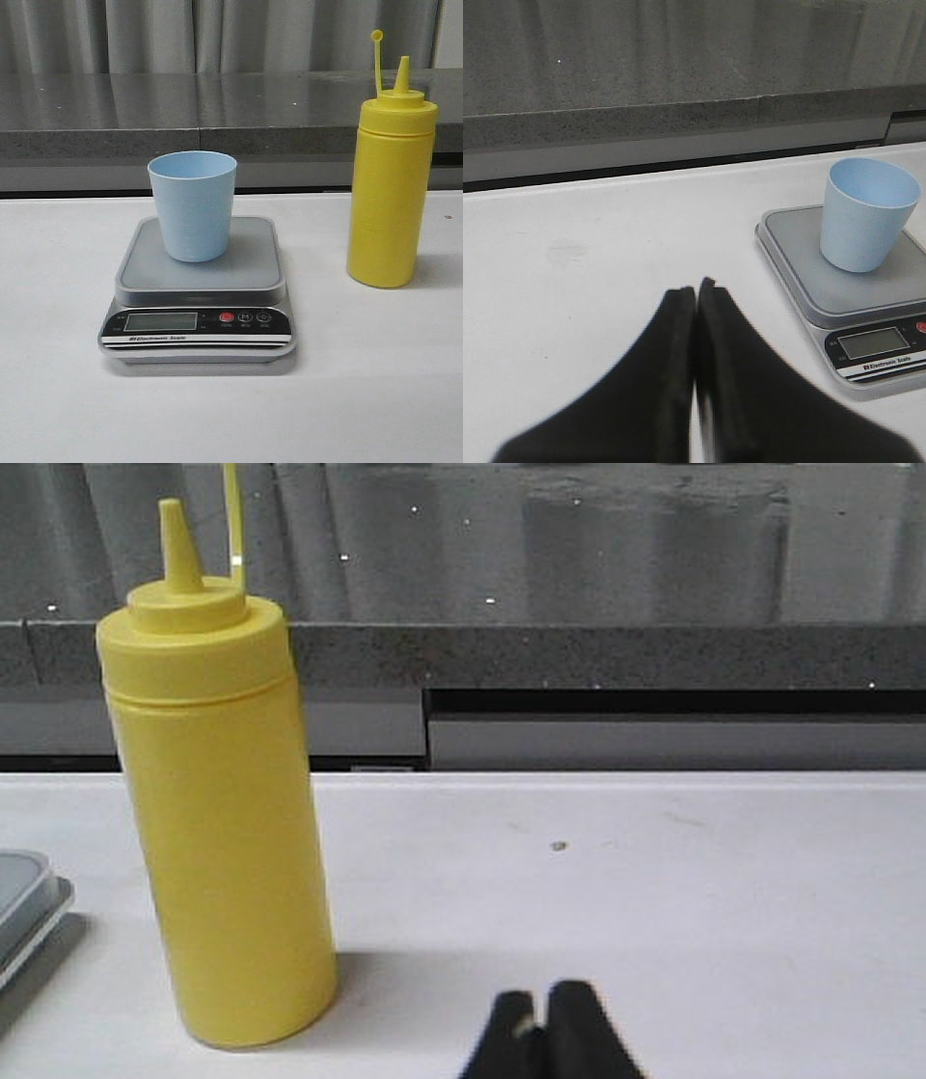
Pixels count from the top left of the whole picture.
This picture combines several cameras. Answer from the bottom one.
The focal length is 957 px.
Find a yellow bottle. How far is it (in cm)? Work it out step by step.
Location: (220, 801)
Edges: (165, 499), (270, 1043)
Apparent size = sqrt((270 - 165)^2 + (1043 - 499)^2) = 554 px
Real size: about 19.7 cm
Depth = focal length * real size / apparent size = 957 * 19.7 / 554 = 34.0 cm
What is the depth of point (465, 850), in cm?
49.7
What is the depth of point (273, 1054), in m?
0.363
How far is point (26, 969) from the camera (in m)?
0.411
